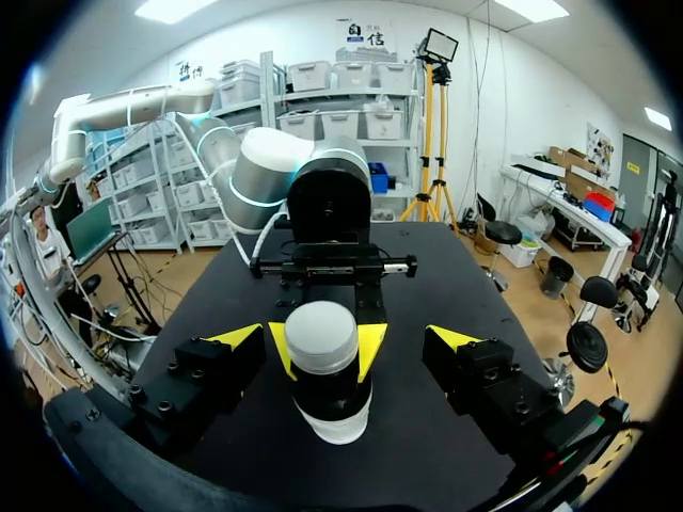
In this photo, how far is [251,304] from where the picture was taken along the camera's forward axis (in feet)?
1.30

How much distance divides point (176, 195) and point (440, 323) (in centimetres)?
243.5

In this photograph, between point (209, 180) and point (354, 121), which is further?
point (354, 121)

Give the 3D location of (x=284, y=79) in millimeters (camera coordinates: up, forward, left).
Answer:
(1551, 1521, 555)

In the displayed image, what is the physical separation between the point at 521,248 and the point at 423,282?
1.90 meters

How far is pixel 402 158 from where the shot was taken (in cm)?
201.2

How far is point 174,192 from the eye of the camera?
172.8cm

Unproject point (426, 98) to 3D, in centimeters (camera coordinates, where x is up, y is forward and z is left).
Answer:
(109.4, 125.3, -56.8)

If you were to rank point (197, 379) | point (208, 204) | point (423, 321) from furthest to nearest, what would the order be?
point (208, 204)
point (423, 321)
point (197, 379)

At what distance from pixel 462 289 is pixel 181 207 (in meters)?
2.40

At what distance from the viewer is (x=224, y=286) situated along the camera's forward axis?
0.44 m

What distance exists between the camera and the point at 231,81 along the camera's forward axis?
1.19 metres

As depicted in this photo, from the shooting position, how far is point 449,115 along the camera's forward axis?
177.0 centimetres

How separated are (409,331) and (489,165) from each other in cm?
249.7

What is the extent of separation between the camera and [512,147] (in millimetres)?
1870

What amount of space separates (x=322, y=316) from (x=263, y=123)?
1.83 metres

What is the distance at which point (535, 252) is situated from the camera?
5.275ft

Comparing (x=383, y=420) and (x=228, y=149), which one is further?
(x=228, y=149)

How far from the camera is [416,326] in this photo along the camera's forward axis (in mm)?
340

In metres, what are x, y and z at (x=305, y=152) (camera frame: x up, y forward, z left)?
(0.151, 0.312, 0.061)

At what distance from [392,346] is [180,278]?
2040 millimetres

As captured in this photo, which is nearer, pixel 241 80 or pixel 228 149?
pixel 228 149

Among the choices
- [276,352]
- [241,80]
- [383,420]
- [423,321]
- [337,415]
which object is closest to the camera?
[337,415]
